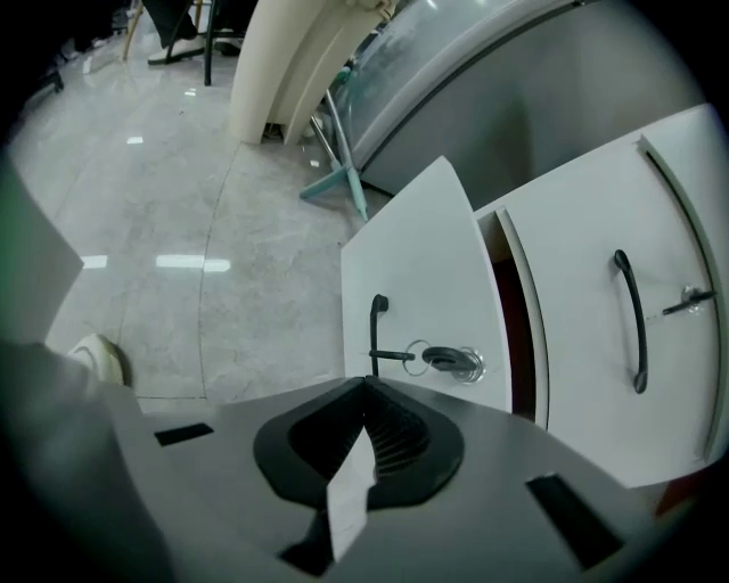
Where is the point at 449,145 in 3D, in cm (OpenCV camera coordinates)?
(20.1, -34.6, 31.1)

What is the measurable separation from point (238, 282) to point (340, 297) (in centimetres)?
17.6

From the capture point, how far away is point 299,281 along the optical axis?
0.946ft

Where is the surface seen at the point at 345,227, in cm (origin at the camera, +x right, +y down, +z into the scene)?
(-4.2, -14.6, 37.8)

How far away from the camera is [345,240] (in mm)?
369

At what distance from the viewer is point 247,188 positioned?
0.27m

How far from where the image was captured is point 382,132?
0.28 m

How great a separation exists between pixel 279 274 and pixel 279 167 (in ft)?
0.85

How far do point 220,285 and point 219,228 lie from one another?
0.328 feet

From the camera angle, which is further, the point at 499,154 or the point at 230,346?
the point at 499,154

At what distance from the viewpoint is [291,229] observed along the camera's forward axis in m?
0.30

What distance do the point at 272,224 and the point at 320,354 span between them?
24.8cm

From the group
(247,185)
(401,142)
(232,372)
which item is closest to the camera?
(232,372)

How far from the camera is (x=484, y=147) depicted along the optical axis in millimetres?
305

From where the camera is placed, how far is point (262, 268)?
0.848 ft

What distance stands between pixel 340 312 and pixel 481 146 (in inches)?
20.58

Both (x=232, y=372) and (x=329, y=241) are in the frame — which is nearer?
(x=232, y=372)

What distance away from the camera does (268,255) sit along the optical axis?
0.880 ft

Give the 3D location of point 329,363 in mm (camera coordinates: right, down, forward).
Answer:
(-59, 126, 281)

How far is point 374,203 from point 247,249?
1.167 feet

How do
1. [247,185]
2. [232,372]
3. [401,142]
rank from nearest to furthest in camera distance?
1. [232,372]
2. [247,185]
3. [401,142]

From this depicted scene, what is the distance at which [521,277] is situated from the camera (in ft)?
0.45

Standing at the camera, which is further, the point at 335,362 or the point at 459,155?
the point at 459,155
